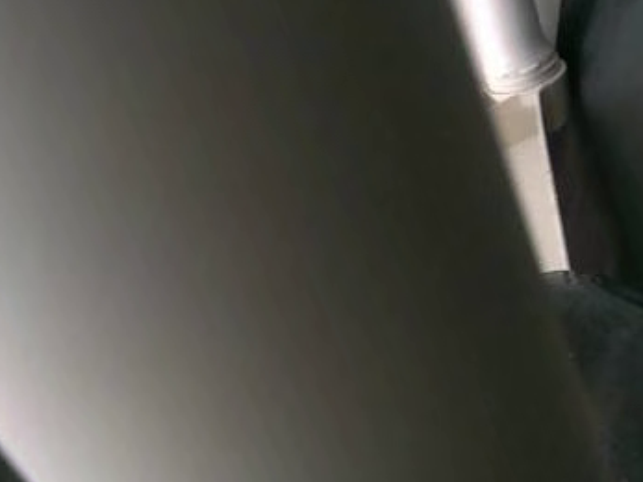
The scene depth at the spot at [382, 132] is 0.06m.
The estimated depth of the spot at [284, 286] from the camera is 0.06m.
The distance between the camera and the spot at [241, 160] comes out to 0.05m.
